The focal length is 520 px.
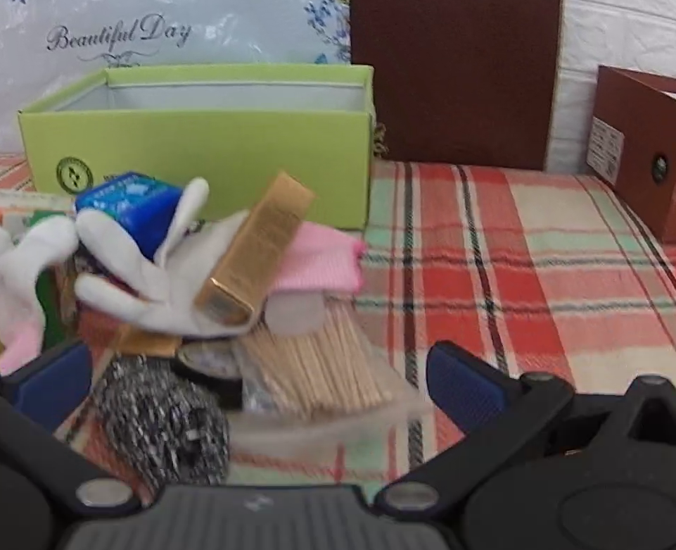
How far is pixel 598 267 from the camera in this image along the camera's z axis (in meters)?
0.345

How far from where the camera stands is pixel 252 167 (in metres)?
0.356

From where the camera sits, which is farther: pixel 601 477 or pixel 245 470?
pixel 245 470

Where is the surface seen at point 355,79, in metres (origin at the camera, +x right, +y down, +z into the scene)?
(0.020, -0.180, 0.463)

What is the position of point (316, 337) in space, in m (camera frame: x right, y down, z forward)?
(-0.009, 0.028, 0.235)

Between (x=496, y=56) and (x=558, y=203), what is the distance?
15.4 centimetres

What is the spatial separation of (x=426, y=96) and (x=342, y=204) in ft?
0.602

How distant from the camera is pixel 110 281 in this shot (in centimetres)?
24.4

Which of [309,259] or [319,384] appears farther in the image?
[309,259]

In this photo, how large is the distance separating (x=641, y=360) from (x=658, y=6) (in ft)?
1.310

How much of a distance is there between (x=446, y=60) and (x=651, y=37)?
0.806 feet

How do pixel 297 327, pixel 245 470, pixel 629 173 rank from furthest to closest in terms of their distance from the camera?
pixel 629 173
pixel 297 327
pixel 245 470

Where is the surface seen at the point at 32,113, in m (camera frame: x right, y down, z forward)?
(-0.235, -0.123, 0.341)

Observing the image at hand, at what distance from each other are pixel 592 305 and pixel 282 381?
21.4 centimetres

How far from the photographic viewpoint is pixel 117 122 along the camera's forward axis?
0.343 metres

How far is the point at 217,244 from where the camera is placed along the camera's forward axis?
10.95 inches

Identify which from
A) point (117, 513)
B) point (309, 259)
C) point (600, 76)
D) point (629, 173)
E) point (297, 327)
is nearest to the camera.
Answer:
point (117, 513)

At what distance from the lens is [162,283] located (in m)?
0.256

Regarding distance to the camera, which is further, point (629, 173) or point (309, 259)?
point (629, 173)

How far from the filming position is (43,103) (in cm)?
37.4

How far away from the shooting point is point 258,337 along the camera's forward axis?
0.244 metres

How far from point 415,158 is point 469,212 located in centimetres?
12.8

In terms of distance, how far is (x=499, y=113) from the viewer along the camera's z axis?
1.580ft
